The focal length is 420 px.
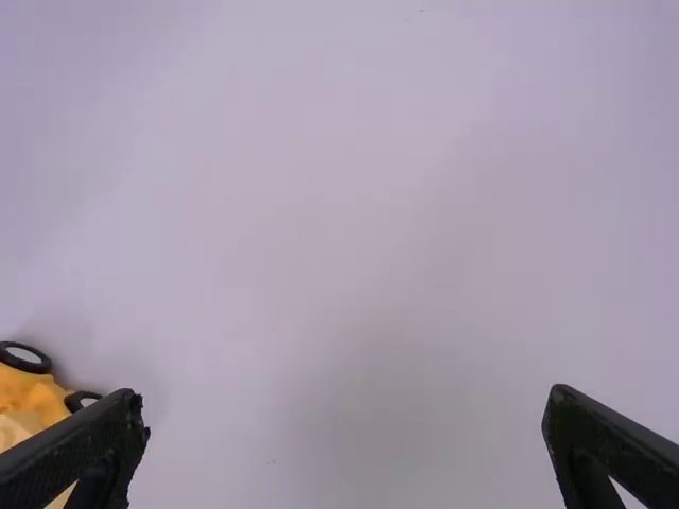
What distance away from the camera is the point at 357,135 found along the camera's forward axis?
0.791 feet

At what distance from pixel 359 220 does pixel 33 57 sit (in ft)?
0.767

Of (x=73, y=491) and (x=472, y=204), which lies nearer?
(x=73, y=491)

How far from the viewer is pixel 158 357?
0.216 m

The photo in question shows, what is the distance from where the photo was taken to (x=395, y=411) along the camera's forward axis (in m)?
0.206

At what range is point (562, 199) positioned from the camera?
0.228 m

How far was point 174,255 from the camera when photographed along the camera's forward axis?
0.228 m

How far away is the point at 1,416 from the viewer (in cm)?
17.7

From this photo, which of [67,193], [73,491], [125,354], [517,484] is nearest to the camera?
[73,491]

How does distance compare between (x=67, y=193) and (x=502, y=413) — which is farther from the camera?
(x=67, y=193)

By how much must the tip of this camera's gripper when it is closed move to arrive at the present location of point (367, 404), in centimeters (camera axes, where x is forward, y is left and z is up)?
(11.2, -1.3, -3.7)

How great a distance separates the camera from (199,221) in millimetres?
232

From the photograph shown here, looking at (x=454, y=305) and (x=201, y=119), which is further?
(x=201, y=119)

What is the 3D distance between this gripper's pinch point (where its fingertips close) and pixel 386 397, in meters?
0.120

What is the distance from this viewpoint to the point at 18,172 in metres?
0.244

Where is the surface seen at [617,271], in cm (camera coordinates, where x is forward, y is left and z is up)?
(21.7, -14.6, -0.7)

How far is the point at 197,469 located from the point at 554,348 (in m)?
0.188

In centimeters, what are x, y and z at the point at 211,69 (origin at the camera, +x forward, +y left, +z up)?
(25.5, 8.0, 11.7)

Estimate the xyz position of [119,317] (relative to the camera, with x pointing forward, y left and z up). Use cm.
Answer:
(22.2, 11.9, -3.1)

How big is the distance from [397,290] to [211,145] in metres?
0.136

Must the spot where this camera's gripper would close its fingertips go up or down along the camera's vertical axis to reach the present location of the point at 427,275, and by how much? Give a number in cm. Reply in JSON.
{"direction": "up", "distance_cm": 2.6}

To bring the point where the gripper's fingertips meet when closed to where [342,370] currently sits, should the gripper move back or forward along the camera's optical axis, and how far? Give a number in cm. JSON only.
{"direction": "forward", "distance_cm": 11.6}

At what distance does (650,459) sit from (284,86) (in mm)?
245

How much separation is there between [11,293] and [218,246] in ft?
0.386

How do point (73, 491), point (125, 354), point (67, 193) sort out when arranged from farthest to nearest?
point (67, 193), point (125, 354), point (73, 491)

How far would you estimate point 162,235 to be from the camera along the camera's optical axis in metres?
0.231

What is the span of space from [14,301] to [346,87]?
22.3 centimetres
